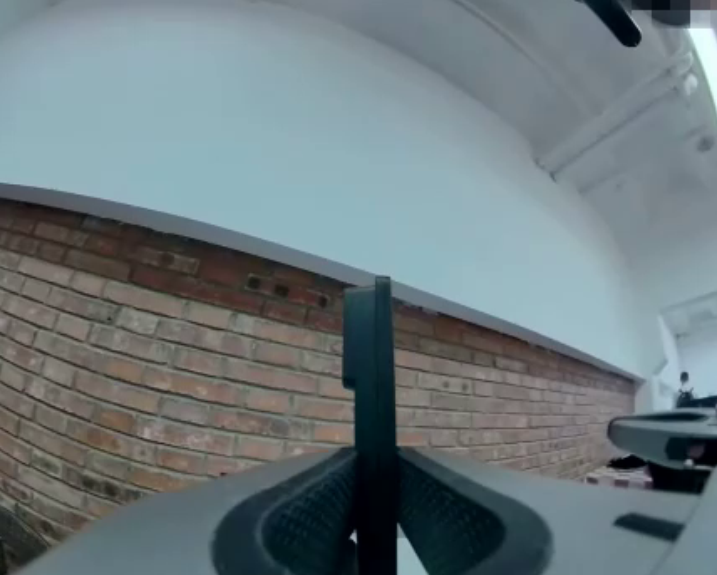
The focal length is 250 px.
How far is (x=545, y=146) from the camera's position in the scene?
5.509ft

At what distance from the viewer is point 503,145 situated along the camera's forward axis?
4.488ft

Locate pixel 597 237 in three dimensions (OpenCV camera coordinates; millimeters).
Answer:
(2011, -491, 1652)

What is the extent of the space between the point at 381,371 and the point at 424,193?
0.85m

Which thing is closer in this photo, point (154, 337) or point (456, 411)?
point (154, 337)

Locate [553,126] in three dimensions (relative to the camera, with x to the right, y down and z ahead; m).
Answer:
(1.485, -1.306, 1.517)

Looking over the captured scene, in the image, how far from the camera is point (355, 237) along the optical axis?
65.8 centimetres

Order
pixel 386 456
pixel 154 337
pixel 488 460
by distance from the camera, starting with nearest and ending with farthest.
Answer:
1. pixel 386 456
2. pixel 154 337
3. pixel 488 460

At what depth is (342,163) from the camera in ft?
2.44

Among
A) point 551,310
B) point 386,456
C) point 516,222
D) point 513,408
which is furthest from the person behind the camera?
point 516,222

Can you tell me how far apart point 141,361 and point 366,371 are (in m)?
0.65

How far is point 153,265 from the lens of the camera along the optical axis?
0.57 meters

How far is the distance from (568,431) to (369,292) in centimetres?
149.7

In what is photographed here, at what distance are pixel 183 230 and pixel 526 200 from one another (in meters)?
1.51

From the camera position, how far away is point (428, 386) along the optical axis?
2.393ft

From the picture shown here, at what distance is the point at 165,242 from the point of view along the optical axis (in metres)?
0.60

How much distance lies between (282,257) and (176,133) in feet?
1.57

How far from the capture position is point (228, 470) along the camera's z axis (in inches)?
18.03

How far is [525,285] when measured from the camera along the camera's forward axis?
2.931 ft

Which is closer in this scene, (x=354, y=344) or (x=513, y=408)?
(x=354, y=344)

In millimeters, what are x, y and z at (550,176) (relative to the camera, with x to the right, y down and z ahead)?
(1419, -874, 1564)

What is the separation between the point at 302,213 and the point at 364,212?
0.578ft

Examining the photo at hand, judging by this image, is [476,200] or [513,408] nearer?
[513,408]
